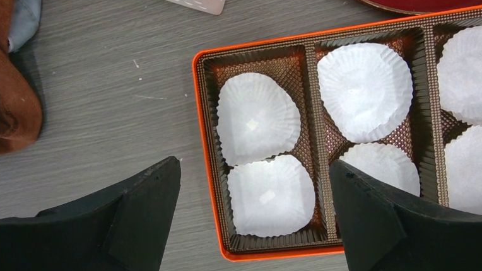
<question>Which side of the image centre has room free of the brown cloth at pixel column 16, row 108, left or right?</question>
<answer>right</answer>
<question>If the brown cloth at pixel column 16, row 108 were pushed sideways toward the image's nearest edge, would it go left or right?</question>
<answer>left</answer>
